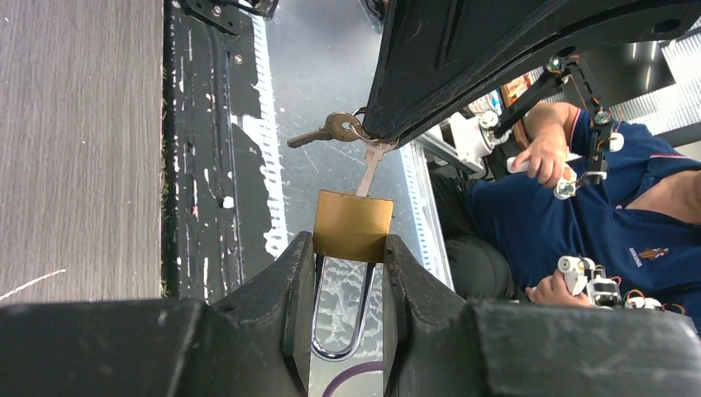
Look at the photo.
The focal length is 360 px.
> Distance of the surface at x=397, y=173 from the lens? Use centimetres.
Roughly 67.6 centimetres.
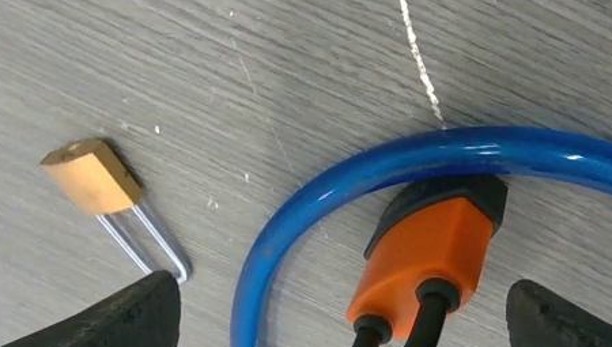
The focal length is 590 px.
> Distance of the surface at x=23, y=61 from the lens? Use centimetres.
Roughly 21.3 centimetres.
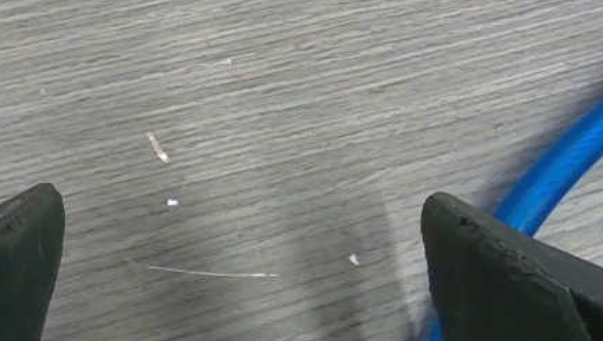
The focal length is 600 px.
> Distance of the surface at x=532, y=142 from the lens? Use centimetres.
Roughly 19.6 centimetres.
